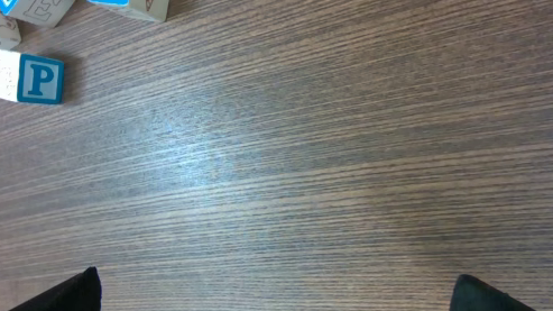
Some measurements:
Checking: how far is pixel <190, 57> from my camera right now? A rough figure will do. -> Around 8 inches.
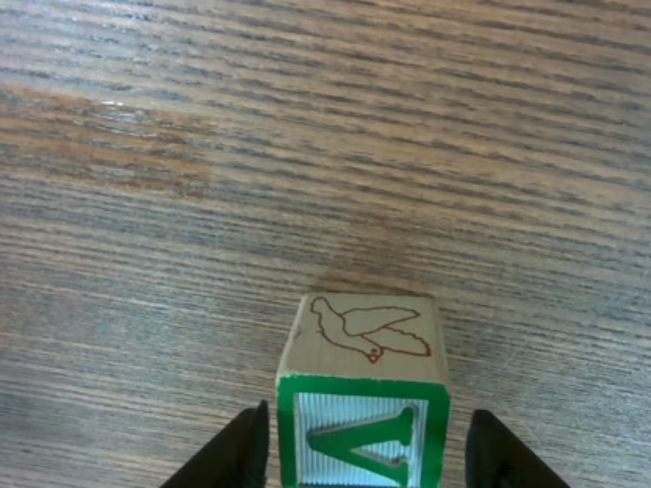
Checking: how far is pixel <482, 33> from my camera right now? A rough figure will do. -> Around 3 inches.
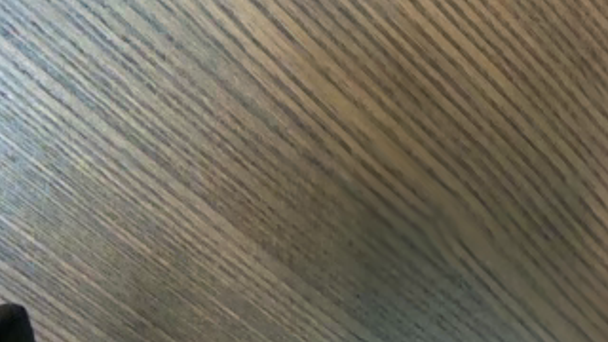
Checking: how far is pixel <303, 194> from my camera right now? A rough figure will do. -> Around 5 inches.
